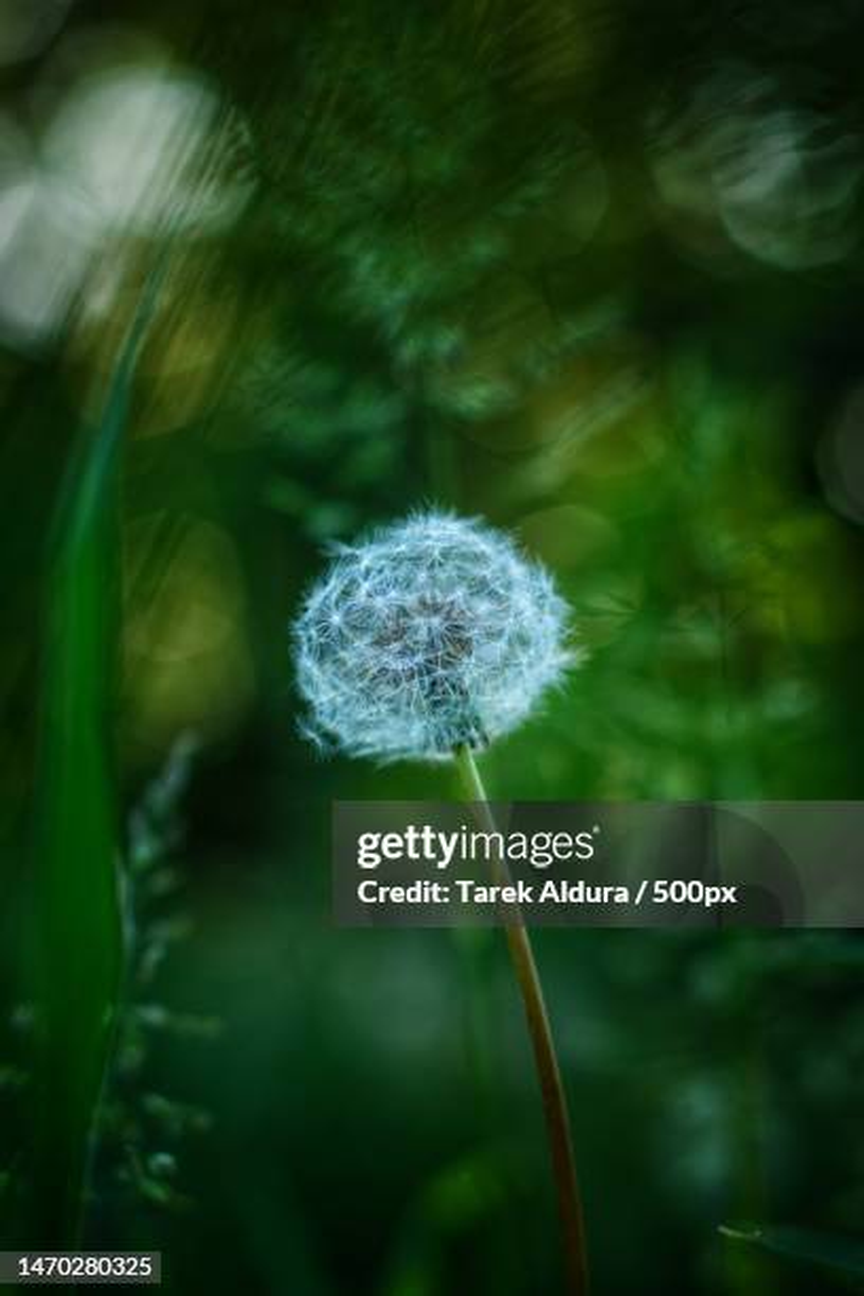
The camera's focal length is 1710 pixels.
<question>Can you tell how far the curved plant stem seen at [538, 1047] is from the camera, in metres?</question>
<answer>0.292 m</answer>
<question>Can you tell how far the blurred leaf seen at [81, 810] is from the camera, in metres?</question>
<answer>0.243 m</answer>
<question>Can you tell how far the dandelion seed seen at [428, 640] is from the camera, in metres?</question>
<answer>0.281 m</answer>
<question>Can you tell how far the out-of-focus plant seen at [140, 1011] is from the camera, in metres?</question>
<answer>0.296 m</answer>
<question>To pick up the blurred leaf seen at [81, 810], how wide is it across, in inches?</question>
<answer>0.4 in</answer>
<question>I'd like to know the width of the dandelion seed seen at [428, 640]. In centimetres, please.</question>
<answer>4.6 cm</answer>
